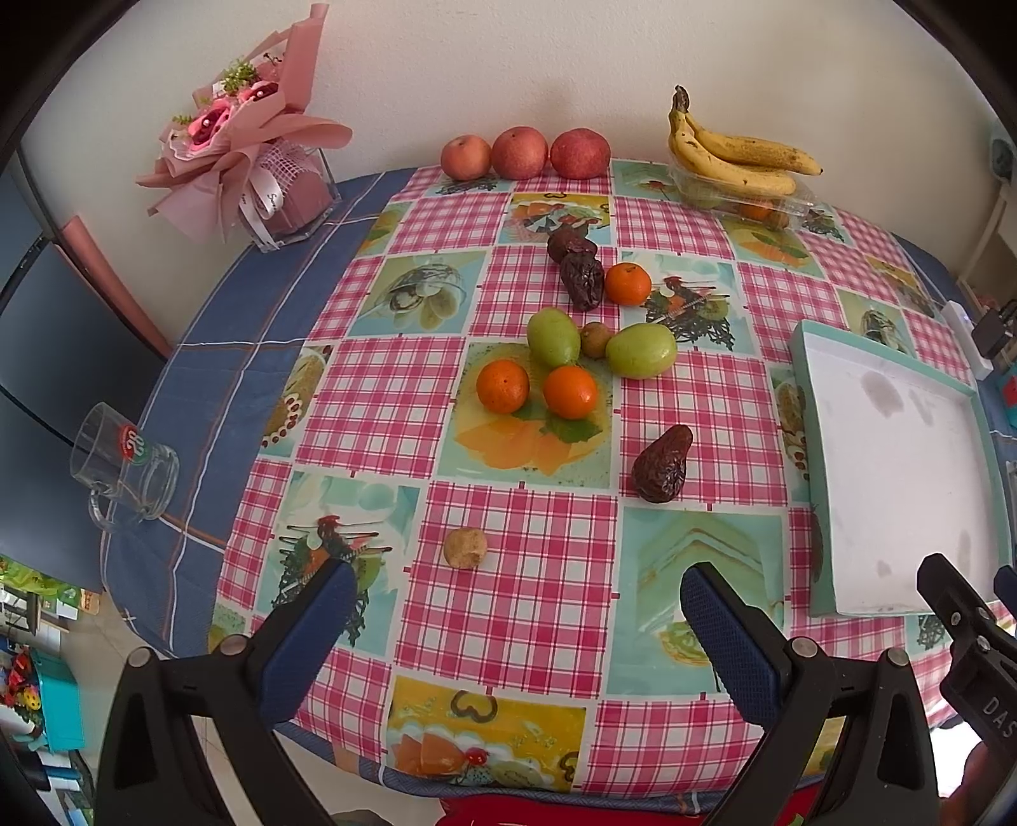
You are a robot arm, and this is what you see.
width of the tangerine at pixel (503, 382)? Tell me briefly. Around 0.036 meters, I'd say.
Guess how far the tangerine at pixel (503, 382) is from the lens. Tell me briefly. Depth: 0.252 meters.
